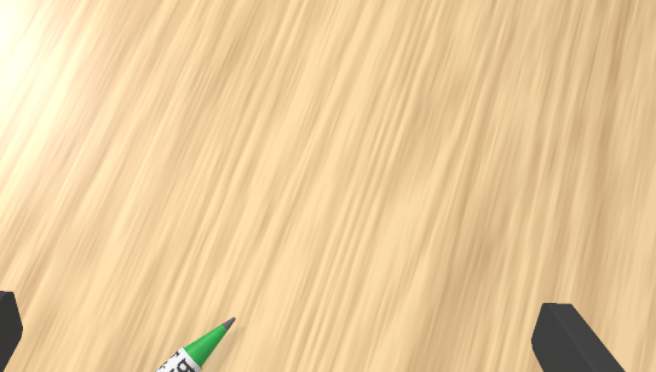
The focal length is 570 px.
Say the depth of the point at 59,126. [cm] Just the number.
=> 28.2
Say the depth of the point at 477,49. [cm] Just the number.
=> 32.1
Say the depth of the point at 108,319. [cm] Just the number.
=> 25.4
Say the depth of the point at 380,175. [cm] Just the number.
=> 29.1
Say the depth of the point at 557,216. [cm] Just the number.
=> 29.4
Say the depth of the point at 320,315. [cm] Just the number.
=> 26.5
